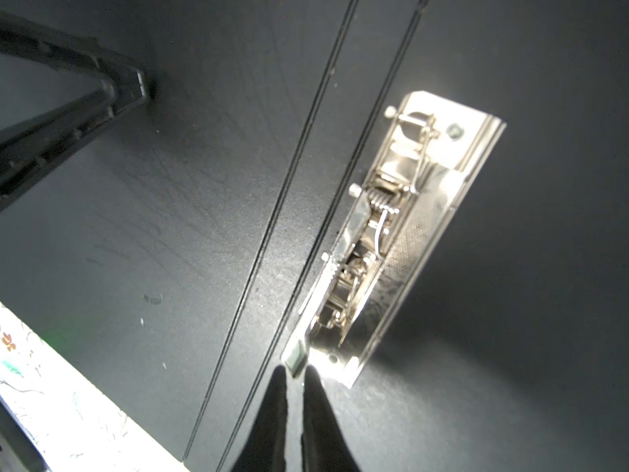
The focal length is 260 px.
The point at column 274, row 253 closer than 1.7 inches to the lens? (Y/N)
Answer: N
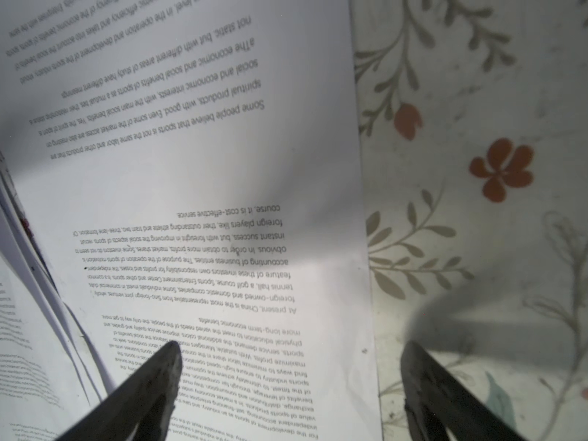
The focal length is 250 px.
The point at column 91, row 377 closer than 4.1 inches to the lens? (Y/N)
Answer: N
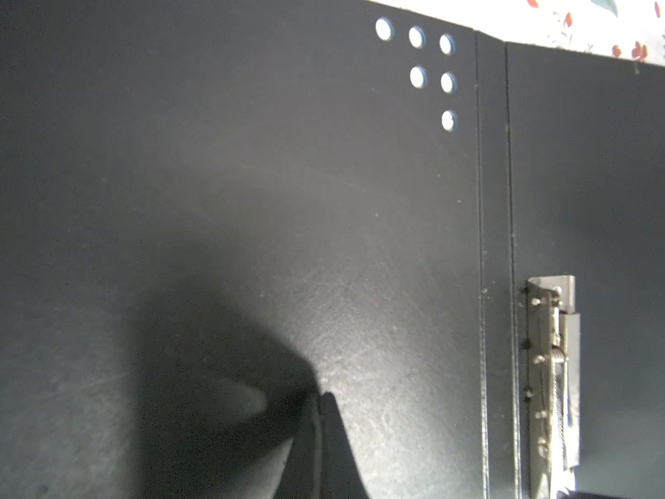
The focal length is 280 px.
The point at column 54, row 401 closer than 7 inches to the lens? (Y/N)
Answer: Y
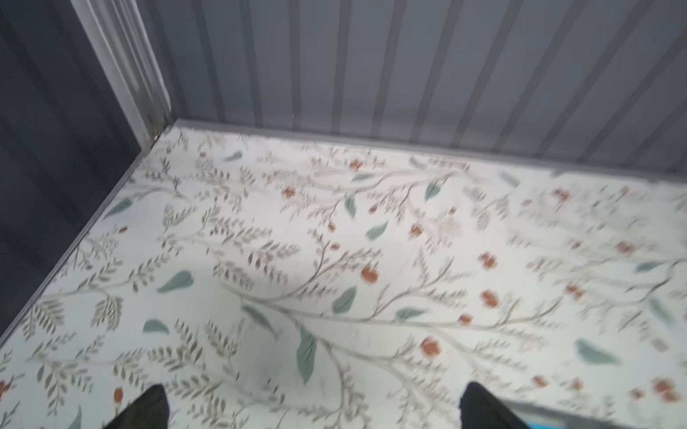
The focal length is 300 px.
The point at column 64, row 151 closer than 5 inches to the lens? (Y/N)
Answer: N
